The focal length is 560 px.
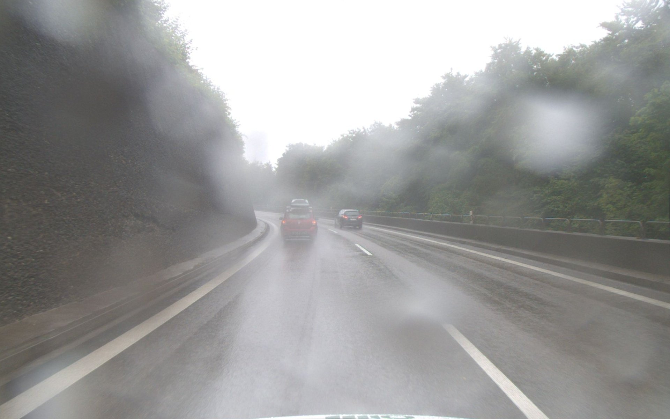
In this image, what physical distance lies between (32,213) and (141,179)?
16.8 ft

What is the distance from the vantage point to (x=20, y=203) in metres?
7.54

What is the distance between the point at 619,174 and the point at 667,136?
26.9 ft

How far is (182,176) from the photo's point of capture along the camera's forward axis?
17.2 m

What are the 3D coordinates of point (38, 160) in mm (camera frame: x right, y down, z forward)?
(-4414, -633, 8227)

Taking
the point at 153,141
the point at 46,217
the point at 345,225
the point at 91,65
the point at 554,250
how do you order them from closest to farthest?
the point at 46,217 → the point at 91,65 → the point at 153,141 → the point at 554,250 → the point at 345,225

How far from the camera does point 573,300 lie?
992 centimetres

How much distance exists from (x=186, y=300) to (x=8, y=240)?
317 cm

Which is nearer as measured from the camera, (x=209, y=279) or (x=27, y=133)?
(x=27, y=133)

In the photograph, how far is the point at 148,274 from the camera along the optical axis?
11471mm

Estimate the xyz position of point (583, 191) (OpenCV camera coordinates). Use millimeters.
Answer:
(12923, -729, 29896)

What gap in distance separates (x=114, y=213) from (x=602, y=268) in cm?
1100

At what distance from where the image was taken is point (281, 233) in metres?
24.9

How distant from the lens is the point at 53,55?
32.7ft

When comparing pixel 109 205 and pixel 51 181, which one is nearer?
pixel 51 181

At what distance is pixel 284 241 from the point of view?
24.8m

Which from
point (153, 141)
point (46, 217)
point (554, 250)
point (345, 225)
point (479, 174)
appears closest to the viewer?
point (46, 217)

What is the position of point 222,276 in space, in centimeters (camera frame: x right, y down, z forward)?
(-272, 153, 1294)

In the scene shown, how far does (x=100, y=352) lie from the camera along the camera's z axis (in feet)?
20.0

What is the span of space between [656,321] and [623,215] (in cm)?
1965

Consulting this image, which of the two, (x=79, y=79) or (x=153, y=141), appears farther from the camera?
(x=153, y=141)

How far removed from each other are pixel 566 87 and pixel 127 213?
110ft

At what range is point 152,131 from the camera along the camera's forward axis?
15.0 m
